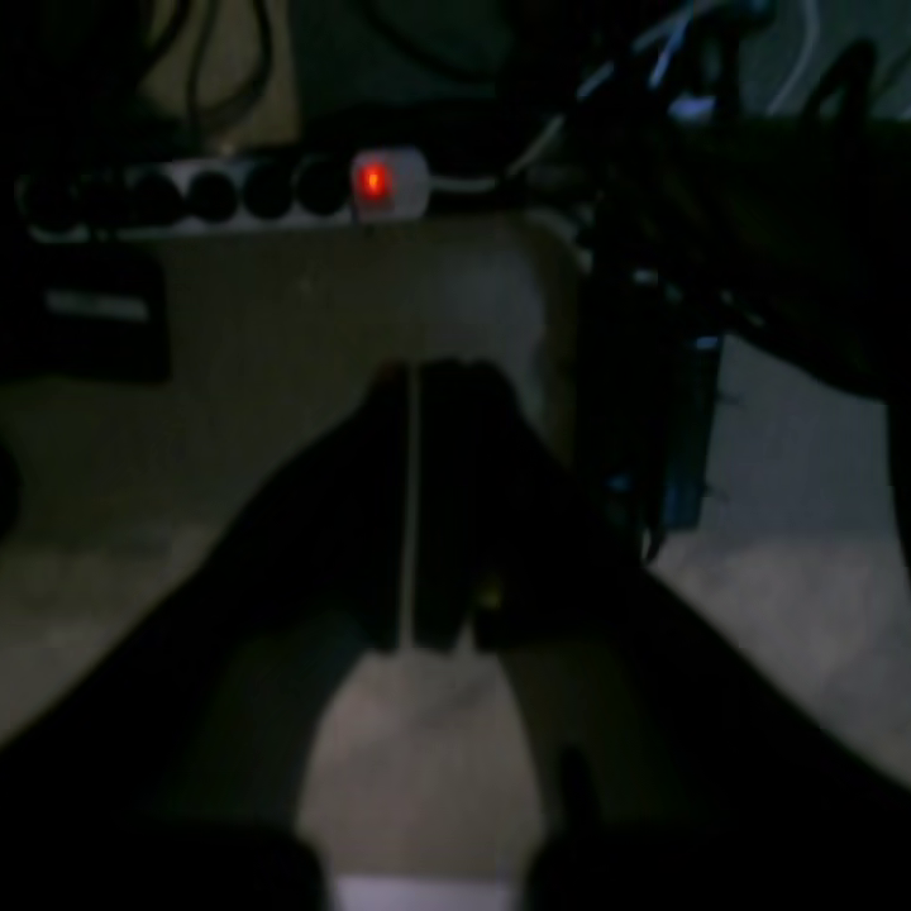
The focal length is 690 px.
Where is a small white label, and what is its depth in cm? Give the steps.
Location: (91, 305)
Endpoints: (45, 300), (148, 310)
Apparent span = sqrt((148 - 45)^2 + (310 - 300)^2) = 103 px
True span: about 9.5 cm
Distance = focal length * true span / apparent span = 690 * 9.5 / 103 = 63.6 cm
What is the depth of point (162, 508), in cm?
78.0
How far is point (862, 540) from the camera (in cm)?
80.6
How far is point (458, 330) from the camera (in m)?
0.681
